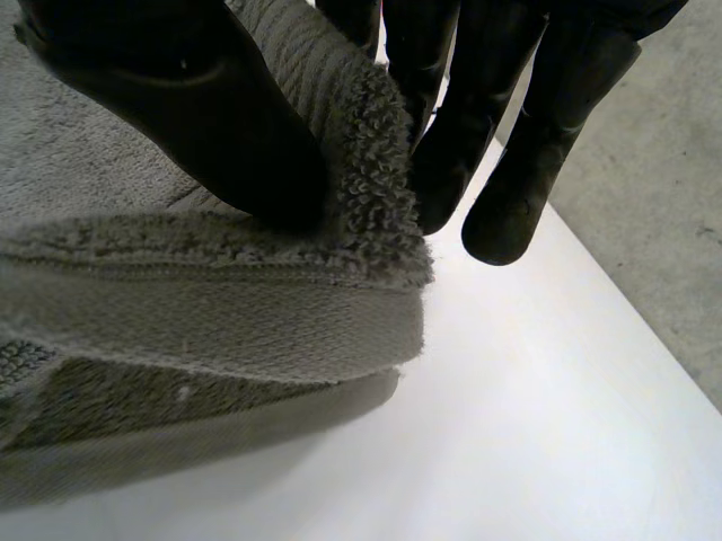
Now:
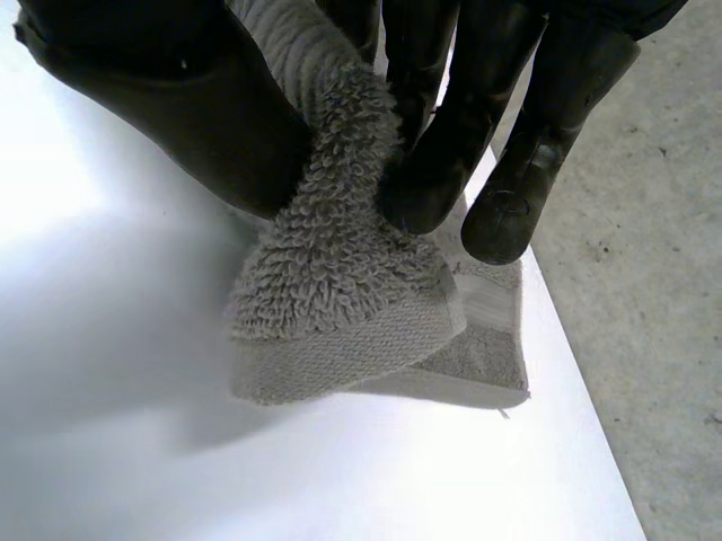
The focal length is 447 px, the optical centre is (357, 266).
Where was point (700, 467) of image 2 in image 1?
[704, 277]
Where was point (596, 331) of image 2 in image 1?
[576, 190]
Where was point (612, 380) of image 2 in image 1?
[604, 229]
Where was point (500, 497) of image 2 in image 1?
[517, 345]
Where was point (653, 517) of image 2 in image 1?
[678, 339]
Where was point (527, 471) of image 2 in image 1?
[539, 321]
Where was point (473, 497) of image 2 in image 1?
[489, 348]
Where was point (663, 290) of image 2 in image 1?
[624, 127]
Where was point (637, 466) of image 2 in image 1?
[650, 298]
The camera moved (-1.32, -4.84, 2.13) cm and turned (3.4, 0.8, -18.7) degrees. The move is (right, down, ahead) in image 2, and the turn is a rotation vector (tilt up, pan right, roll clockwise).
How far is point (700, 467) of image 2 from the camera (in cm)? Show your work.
Match in image 1: (704, 277)
Lens distortion: small
Without the rotation = (704, 277) rotated by (-3.4, -0.8, 18.7) degrees = (672, 413)
Disparity in y = 413 - 467 = -54 px
Pixels from centre = 413 - 266 = 147 px
Depth = (focal length · move down - pixels from centre · move ahead) / disparity = (447 · (-4.84) - 147 · 2.13) / (-54) = (-2163.48 - 313.11) / (-54) = -2476.59 / (-54) = 45.9 cm
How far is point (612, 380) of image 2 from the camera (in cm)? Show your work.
Match in image 1: (604, 229)
Lens distortion: small
Without the rotation = (604, 229) rotated by (-3.4, -0.8, 18.7) degrees = (591, 335)
Disparity in y = 335 - 380 = -45 px
Pixels from centre = 335 - 266 = 69 px
Depth = (focal length · move down - pixels from centre · move ahead) / disparity = (447 · (-4.84) - 69 · 2.13) / (-45) = (-2163.48 - 146.97) / (-45) = -2310.45 / (-45) = 51.3 cm
